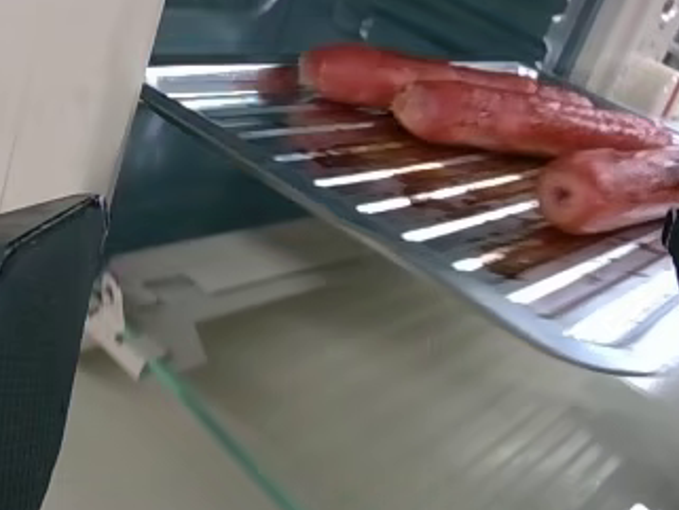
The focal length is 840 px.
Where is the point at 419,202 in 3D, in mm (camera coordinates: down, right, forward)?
(-14, 20, 213)

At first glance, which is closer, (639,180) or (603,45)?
(639,180)

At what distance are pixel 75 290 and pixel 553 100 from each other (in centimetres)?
21.3

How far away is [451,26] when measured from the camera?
439 mm

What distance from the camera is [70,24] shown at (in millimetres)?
180

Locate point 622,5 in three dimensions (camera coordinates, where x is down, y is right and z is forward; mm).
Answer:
(-113, 128, 370)

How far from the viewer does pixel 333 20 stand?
0.484 m

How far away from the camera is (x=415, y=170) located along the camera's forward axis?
235mm

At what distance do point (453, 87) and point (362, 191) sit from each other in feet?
0.257

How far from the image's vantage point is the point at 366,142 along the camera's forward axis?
24.1 centimetres

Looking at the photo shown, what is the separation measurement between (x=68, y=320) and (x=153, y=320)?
0.414 feet

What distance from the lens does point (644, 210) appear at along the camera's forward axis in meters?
0.240

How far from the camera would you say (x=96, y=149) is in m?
0.188

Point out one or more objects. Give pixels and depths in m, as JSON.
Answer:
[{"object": "tray", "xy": [498, 244], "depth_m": 0.205}]

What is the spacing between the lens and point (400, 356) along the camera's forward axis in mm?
304

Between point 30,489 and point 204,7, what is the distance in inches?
16.68

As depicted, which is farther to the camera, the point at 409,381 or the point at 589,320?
the point at 409,381

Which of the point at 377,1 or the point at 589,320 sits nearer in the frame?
the point at 589,320
